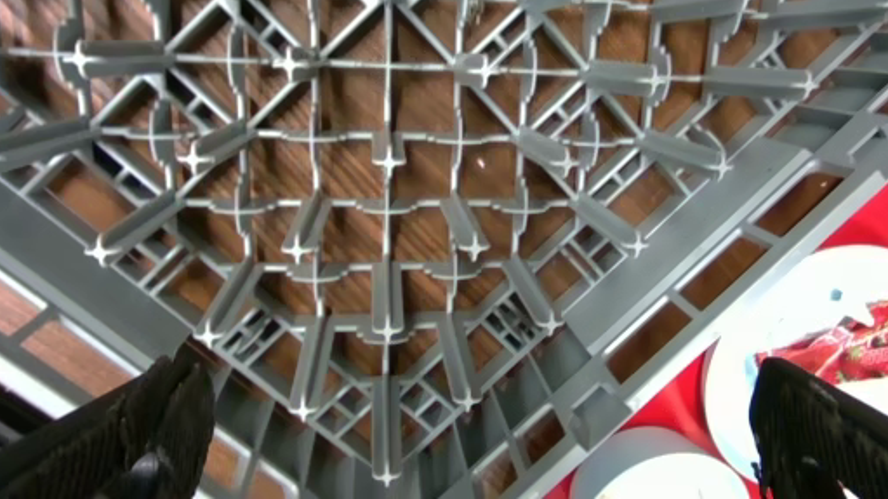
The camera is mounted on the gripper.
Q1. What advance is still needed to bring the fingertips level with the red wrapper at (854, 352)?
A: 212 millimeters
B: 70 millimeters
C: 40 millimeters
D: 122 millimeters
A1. A

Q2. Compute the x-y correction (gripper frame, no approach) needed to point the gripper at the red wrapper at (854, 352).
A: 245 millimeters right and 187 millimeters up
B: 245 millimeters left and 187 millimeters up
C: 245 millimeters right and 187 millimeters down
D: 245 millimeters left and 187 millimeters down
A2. C

